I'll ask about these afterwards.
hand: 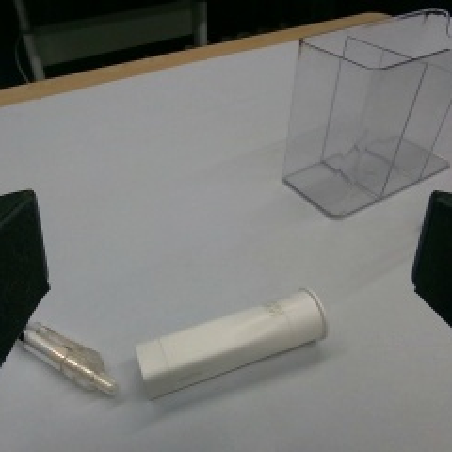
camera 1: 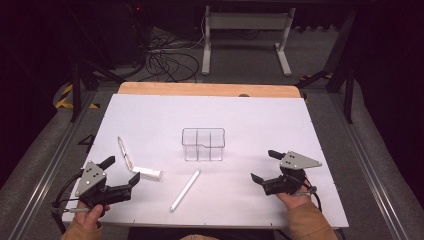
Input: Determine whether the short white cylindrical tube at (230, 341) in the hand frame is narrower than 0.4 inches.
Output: No
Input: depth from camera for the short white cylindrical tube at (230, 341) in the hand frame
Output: 7.3 inches
